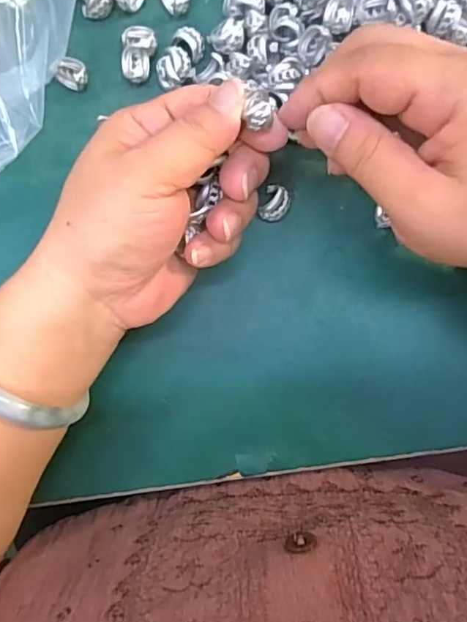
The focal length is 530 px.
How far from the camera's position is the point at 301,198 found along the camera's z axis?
28.2cm

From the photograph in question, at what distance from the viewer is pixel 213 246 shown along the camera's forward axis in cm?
22.9

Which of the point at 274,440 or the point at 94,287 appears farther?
the point at 274,440

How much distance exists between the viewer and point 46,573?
0.23 metres

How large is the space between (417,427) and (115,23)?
267 mm

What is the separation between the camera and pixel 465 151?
0.18 metres

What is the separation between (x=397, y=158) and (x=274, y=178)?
95 mm

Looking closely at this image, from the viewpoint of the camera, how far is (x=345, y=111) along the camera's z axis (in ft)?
0.66

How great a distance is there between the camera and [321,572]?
193 millimetres

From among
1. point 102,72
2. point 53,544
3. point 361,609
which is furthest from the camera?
point 102,72

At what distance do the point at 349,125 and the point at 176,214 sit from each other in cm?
7.2

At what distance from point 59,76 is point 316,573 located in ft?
0.88

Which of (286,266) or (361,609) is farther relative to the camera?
(286,266)

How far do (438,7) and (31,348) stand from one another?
24.2 centimetres

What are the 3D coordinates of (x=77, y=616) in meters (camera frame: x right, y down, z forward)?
(-0.059, 0.115, 0.193)

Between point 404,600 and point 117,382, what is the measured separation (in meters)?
0.17

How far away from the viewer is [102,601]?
0.20 meters

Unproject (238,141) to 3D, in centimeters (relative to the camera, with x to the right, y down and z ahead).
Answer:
(0.2, -7.1, 22.7)

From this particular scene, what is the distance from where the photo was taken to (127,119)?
219 mm

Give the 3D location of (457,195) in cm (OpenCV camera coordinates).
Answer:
(7.7, -4.0, 18.7)

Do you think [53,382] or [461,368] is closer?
[53,382]

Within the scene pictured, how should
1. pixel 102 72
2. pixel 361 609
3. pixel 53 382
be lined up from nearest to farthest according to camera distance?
pixel 361 609 < pixel 53 382 < pixel 102 72

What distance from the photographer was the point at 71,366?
0.730 ft
